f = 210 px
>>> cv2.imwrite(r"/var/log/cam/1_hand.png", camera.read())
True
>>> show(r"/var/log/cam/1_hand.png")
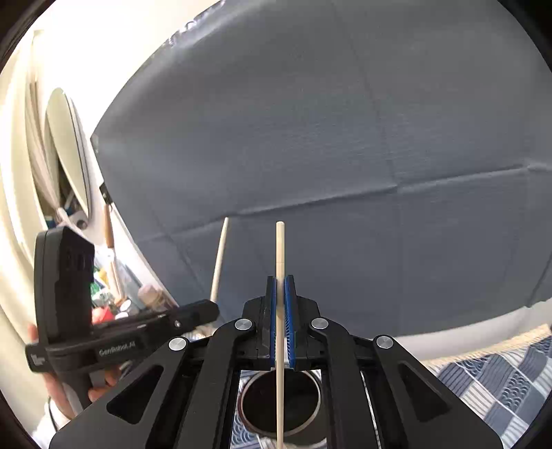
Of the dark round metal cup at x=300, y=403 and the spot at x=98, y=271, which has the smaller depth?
The dark round metal cup at x=300, y=403
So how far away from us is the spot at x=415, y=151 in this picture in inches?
6.9 in
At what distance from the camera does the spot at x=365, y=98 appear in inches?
6.6 in
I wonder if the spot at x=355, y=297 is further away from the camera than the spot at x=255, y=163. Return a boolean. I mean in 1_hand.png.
True
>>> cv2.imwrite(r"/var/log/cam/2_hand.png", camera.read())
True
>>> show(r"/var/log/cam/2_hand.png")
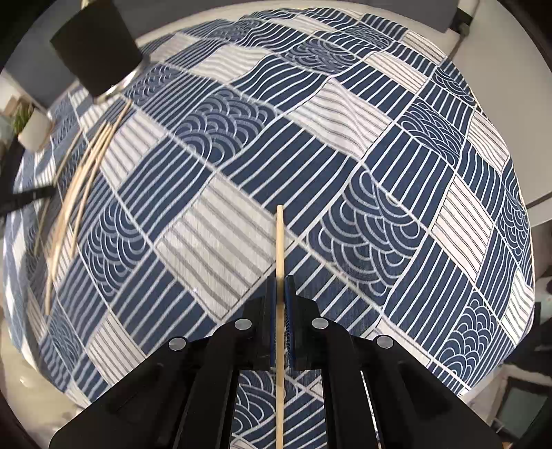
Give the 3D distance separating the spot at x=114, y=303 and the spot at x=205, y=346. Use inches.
5.0 in
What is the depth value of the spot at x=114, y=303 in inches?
5.2 in
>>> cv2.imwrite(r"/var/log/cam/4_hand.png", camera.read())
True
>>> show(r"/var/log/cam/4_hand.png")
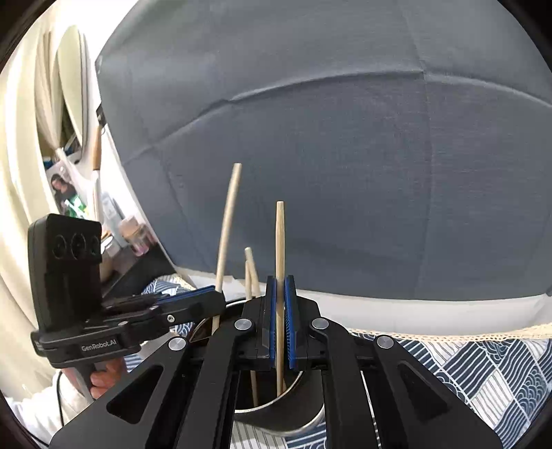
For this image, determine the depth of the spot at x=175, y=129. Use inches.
10.5 in
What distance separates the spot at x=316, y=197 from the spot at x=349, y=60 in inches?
6.1 in
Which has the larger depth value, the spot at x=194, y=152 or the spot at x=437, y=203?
The spot at x=194, y=152
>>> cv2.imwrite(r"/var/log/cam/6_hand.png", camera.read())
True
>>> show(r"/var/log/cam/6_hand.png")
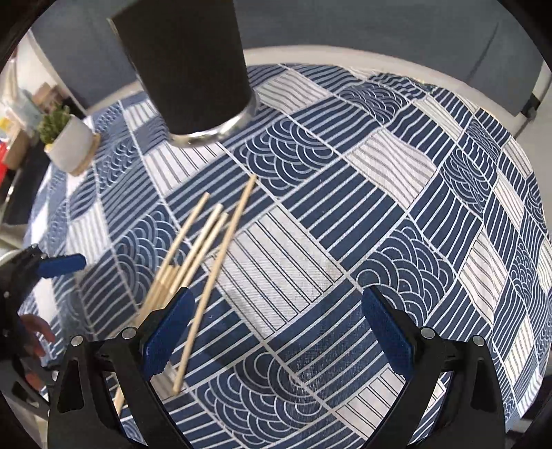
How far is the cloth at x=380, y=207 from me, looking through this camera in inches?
6.1 in
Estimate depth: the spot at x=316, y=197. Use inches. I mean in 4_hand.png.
9.4 in
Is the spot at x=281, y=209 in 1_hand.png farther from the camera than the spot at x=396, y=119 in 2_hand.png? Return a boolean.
True
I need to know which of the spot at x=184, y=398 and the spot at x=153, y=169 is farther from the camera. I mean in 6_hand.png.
The spot at x=153, y=169
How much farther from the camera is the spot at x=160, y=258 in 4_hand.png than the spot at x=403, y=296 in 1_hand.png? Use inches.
10.2 in
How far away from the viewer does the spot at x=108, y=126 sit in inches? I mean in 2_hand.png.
6.8 in
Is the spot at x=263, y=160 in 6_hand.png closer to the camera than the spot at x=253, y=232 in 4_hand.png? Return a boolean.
True
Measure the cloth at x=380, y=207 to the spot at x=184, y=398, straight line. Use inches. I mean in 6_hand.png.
8.5 in
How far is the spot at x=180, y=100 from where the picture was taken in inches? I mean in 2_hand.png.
6.7 in
